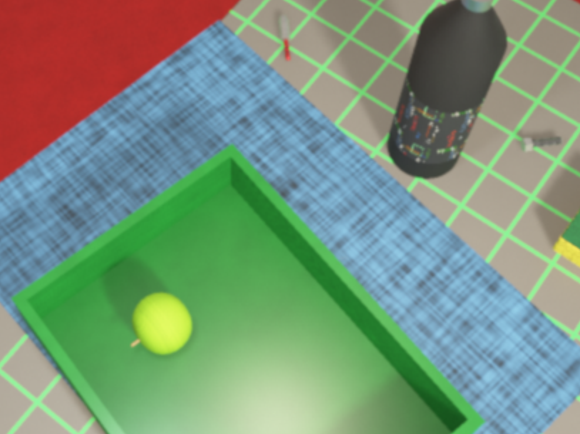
The bottle @ <446, 81> is at a depth of 102 centimeters.
Along the camera's viewing axis, pixel <442, 103> is 105 centimeters out.
The range from the camera to pixel <386, 76> is 127 centimeters.
The estimated depth of pixel <124, 143> from the camera is 121 centimeters.
The Euclidean distance from the bottle @ <446, 81> to pixel <121, 356> measures 46 centimeters.
As the crow flies, pixel <386, 76> to pixel <185, 261> is 36 centimeters.
As far as I can tell, pixel <365, 108> is 124 centimeters from the camera.
The distance of pixel <124, 143> from pixel <365, 108> is about 30 centimeters.
